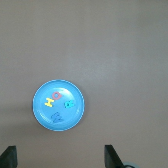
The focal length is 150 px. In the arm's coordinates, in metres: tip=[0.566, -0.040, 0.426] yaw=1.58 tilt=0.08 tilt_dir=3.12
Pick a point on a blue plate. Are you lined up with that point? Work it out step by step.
Blue plate: pixel (75, 96)
Where the gripper would land: (66, 104)
Offset right in the picture ≈ 0.035 m
Offset up in the picture ≈ 0.028 m
Picture right, in the arm's axes = (cos(yaw), sin(yaw)) = (cos(1.58), sin(1.58)) = (-0.009, 1.000)
Picture up, in the arm's axes = (-sin(yaw), cos(yaw)) = (-1.000, -0.009)
Move = offset right · picture right + offset up · picture up = 0.035 · (-0.009, 1.000) + 0.028 · (-1.000, -0.009) = (-0.028, 0.035) m
New position = tip + move = (0.566, -0.040) + (-0.028, 0.035) = (0.538, -0.005) m
Length of the move = √((-0.028)² + 0.035²) = 0.045 m
Lined up (within 0.02 m)? 0.045 ≥ 0.02, so no
